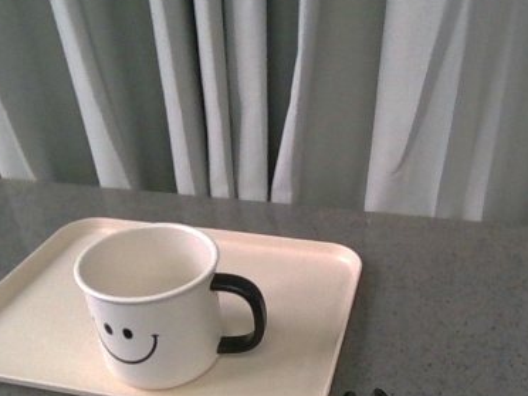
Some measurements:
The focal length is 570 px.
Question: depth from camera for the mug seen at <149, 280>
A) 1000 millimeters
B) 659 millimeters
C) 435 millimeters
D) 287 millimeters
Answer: C

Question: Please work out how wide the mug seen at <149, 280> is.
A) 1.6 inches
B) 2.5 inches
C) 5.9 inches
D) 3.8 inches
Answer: D

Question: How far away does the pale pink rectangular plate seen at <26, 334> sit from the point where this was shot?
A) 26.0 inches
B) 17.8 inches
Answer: B

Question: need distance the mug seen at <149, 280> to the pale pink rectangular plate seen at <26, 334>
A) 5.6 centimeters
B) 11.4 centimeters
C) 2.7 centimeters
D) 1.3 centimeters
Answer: B

